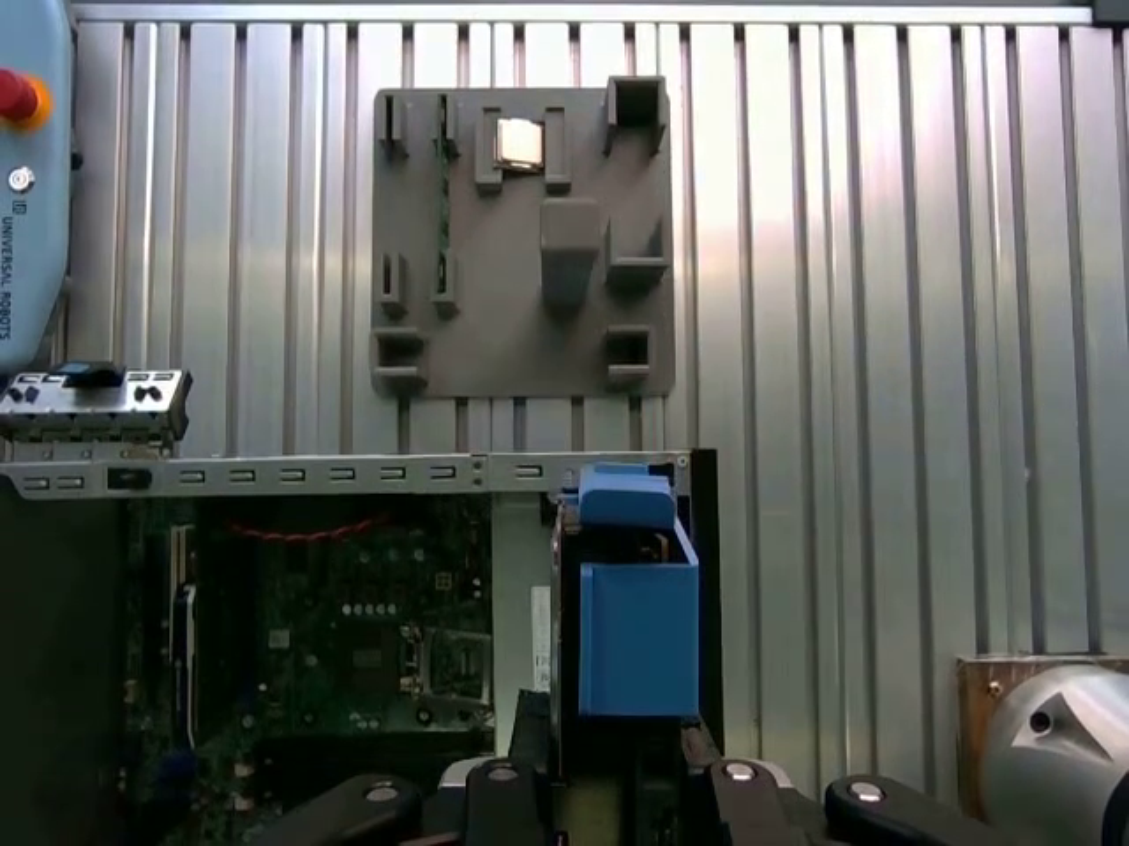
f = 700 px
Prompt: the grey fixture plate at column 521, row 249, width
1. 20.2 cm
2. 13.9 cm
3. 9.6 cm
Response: 1

